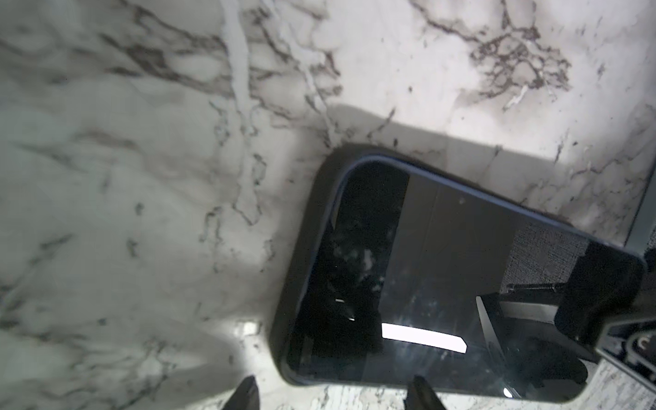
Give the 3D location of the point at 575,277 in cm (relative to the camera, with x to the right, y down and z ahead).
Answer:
(11.5, 3.2, 14.1)

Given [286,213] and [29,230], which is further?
[286,213]

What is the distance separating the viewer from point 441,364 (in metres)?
0.121

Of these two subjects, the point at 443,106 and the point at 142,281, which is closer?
the point at 142,281

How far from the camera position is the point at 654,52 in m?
0.175

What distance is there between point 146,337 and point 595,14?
20.8 cm

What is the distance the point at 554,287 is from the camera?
14.0cm

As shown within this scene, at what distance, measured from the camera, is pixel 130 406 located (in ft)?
0.273

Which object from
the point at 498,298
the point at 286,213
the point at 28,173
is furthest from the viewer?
the point at 498,298

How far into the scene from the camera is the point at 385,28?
0.092m

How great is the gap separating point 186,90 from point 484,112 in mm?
105

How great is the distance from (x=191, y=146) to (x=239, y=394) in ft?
0.206

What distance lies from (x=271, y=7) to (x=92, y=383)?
9.8 centimetres

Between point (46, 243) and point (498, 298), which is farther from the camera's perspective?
point (498, 298)

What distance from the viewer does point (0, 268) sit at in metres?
0.064

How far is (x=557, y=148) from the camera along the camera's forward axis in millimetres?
153

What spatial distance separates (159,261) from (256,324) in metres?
0.035

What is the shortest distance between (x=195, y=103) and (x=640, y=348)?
0.629 ft

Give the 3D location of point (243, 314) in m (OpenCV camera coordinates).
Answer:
(-0.026, 0.031, 0.093)

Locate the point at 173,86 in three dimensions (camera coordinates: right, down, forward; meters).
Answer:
(-0.035, -0.025, 0.071)

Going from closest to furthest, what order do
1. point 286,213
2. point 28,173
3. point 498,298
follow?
point 28,173
point 286,213
point 498,298

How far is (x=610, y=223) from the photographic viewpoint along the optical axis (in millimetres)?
208

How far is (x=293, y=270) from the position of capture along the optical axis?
0.311ft
